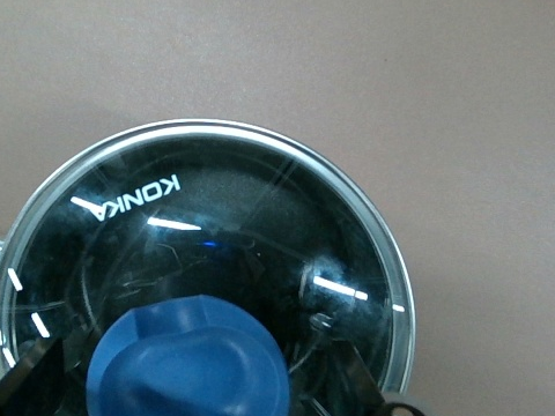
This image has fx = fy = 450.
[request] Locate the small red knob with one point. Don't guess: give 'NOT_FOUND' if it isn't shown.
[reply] NOT_FOUND
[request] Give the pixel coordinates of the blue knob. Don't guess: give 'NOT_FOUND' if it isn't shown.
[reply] (x=187, y=376)
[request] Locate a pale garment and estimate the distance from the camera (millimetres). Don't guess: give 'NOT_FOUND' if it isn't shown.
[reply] NOT_FOUND
